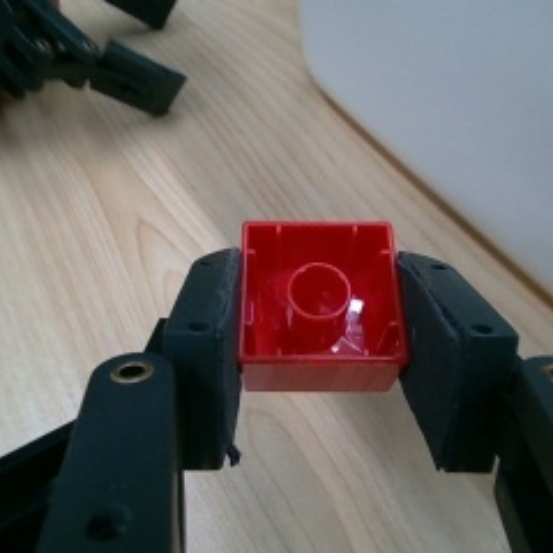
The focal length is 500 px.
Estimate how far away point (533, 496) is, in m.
0.067
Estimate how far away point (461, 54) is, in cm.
14.2
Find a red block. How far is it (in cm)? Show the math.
Location: (321, 335)
Edges: (323, 224), (323, 390)
Span in the image = 390 − 224 = 166 px
Actual span ≈ 3.5 cm
Distance = focal length × actual span / span in the image = 500 × 3.5 / 166 = 10.5 cm
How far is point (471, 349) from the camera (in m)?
0.075
